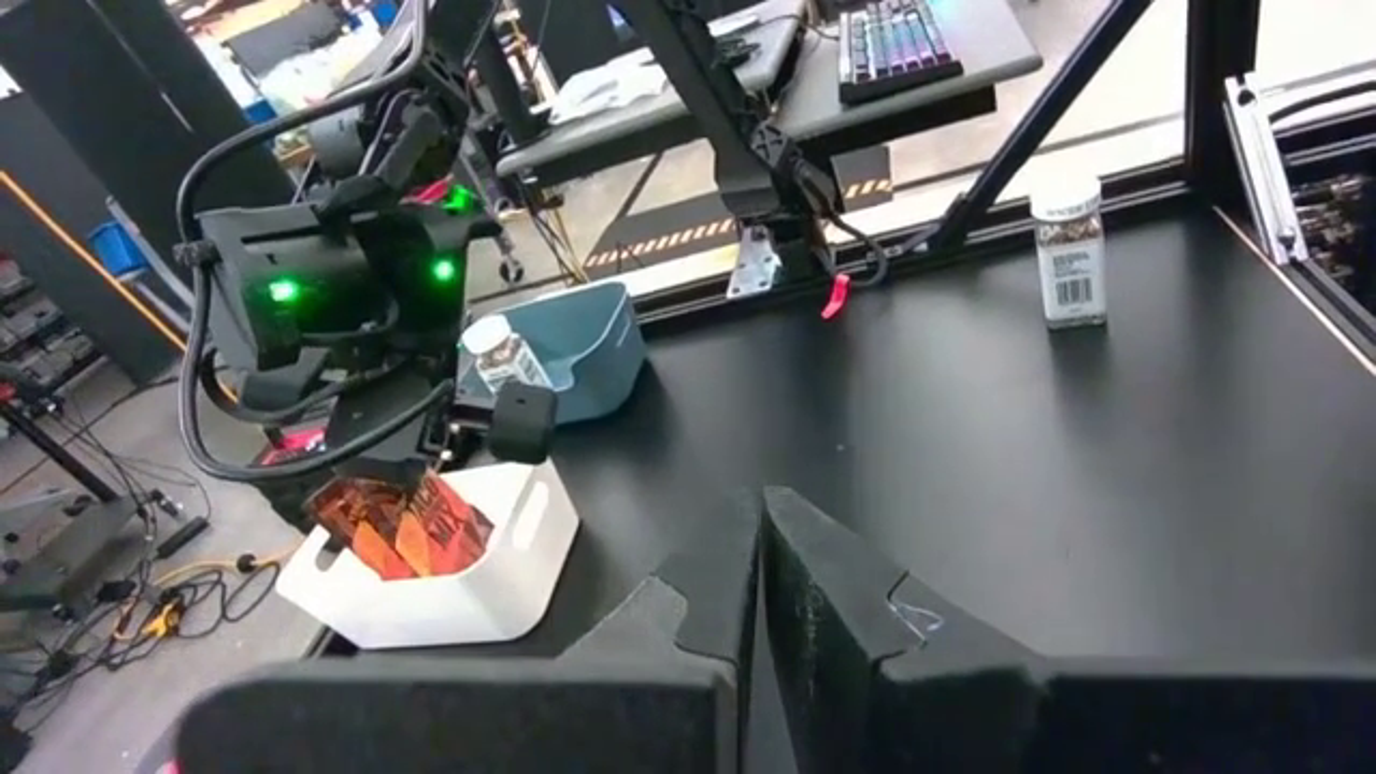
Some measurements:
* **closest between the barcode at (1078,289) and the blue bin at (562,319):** the barcode
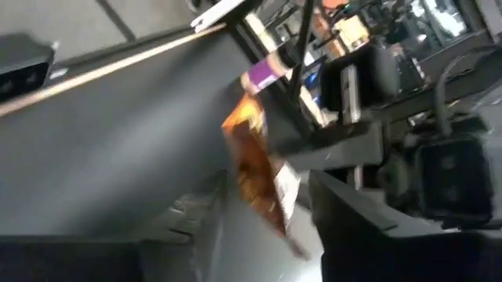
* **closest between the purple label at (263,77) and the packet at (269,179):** the packet
